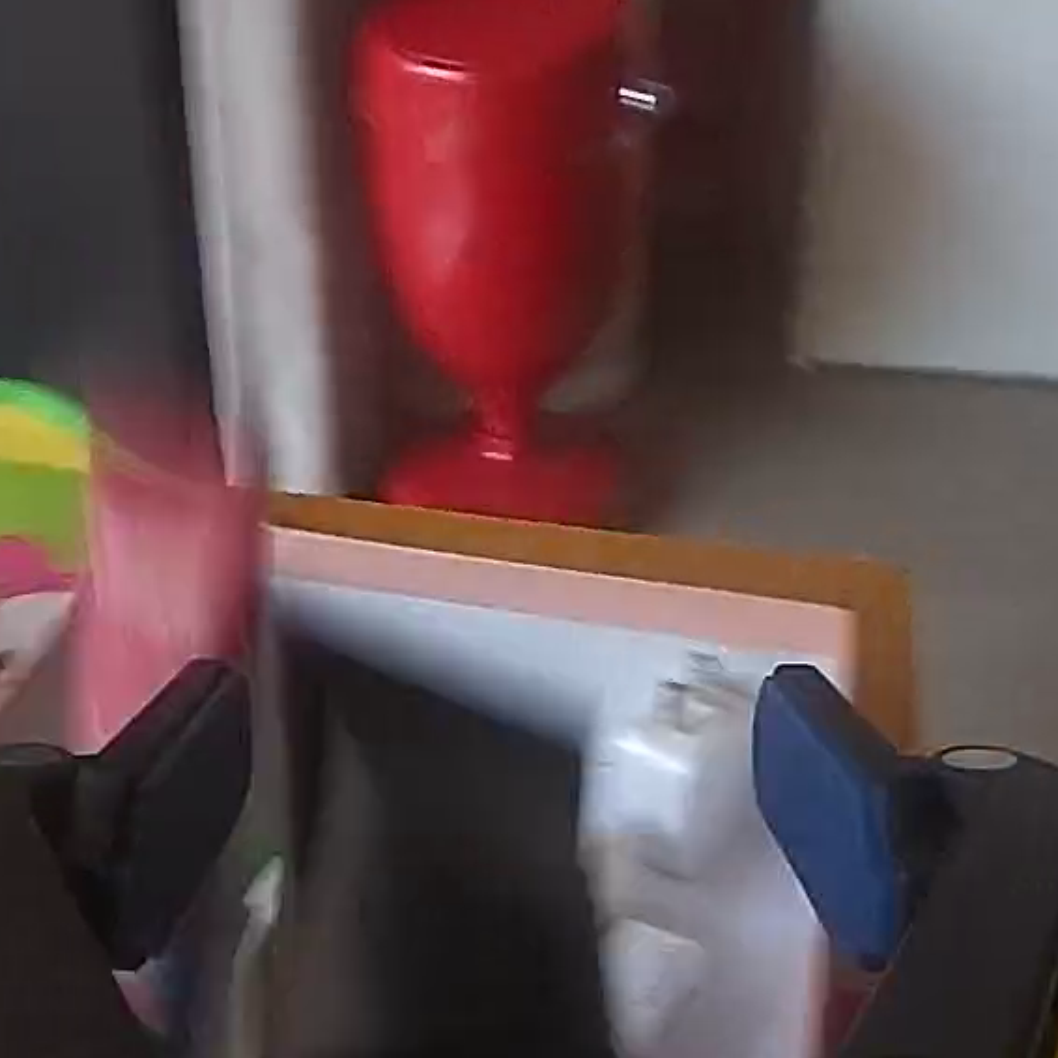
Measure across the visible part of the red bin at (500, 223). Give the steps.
Physical span ≈ 23.5 cm
Edge pixels: (370, 223), (633, 243)
Span in pixels = √((633 − 370)² + (243 − 223)²) = 264 px
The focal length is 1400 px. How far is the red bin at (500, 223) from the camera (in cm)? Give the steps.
Depth = focal length × physical span / span in pixels = 1400 × 23.5 / 264 = 124.6 cm
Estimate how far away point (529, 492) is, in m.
1.400
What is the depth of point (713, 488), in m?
1.520
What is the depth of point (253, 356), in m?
1.305
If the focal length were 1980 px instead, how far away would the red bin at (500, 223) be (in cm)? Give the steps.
Depth = focal length × physical span / span in pixels = 1980 × 23.5 / 264 = 176.2 cm
